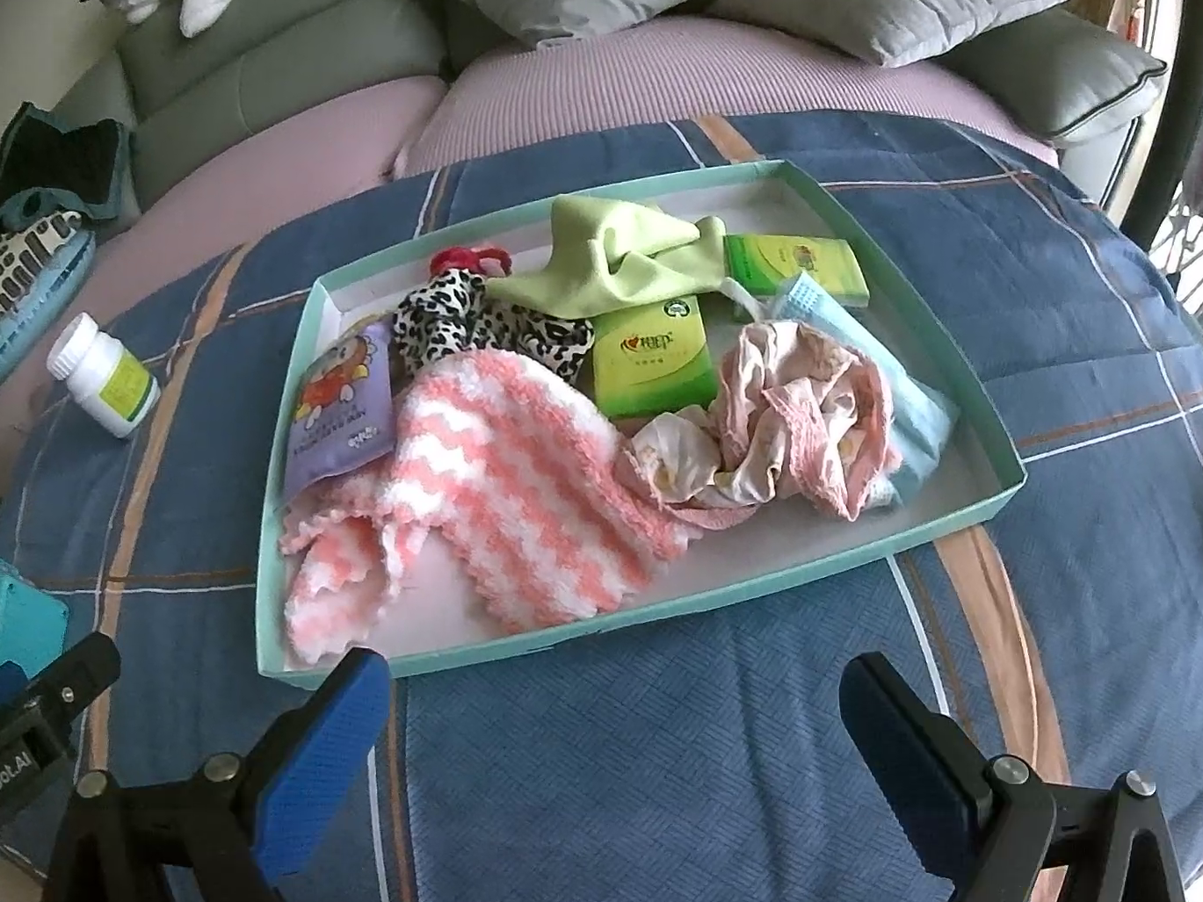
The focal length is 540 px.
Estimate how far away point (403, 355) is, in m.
0.223
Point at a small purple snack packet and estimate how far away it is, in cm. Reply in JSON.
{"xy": [344, 420], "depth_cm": 19.9}
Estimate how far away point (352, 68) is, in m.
0.664
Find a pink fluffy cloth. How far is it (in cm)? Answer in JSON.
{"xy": [505, 459], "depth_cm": 20.3}
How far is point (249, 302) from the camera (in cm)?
33.0
